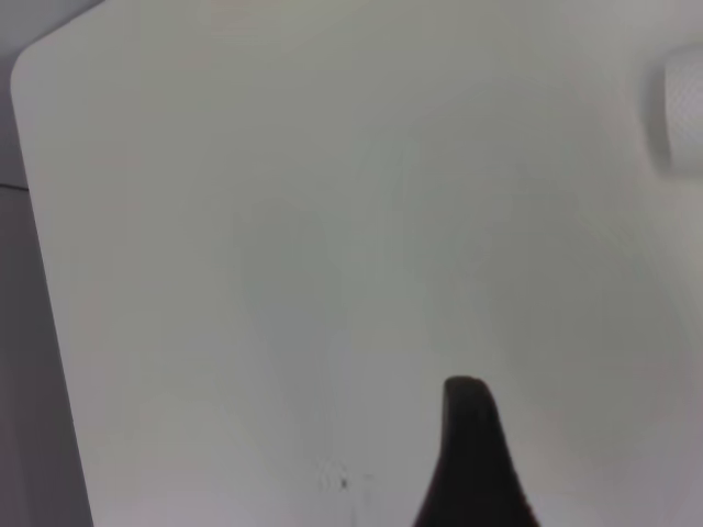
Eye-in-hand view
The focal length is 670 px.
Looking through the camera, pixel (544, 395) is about 385 mm away.
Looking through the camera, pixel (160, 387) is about 495 mm away.
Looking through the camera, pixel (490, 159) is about 404 mm away.
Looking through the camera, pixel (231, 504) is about 467 mm away.
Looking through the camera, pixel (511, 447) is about 391 mm away.
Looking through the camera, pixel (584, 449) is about 375 mm away.
